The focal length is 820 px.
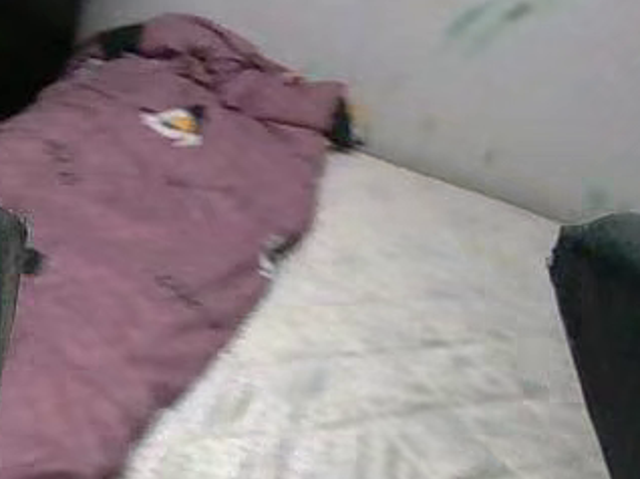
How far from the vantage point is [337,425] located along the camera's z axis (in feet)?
2.458

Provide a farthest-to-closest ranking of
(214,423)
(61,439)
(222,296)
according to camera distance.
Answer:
1. (222,296)
2. (214,423)
3. (61,439)

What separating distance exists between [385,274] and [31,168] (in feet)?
1.490

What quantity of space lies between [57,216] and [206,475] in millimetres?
365

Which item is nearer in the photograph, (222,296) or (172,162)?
(222,296)

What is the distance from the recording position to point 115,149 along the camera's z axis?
1044mm

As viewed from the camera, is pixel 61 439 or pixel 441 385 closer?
pixel 61 439

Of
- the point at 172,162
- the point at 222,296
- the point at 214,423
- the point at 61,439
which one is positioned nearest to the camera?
the point at 61,439

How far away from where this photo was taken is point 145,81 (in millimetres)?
1254

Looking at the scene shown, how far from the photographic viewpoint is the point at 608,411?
0.098m

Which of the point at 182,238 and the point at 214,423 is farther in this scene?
the point at 182,238

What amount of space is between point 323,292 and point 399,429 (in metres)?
0.224

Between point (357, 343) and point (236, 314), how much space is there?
0.135 meters

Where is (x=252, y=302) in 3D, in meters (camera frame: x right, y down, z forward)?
(-0.073, 0.067, 0.873)

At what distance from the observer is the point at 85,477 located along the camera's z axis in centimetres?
55.9

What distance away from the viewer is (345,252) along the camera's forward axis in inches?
41.82

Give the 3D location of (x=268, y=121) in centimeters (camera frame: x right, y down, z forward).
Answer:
(-8.3, -18.8, 129.8)

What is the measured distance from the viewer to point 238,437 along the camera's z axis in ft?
2.262

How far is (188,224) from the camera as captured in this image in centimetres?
93.7

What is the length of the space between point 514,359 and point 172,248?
40.3cm

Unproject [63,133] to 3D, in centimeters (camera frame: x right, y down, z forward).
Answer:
(-33.4, -13.7, 103.1)

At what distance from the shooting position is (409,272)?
3.521 feet

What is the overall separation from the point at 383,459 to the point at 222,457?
148mm
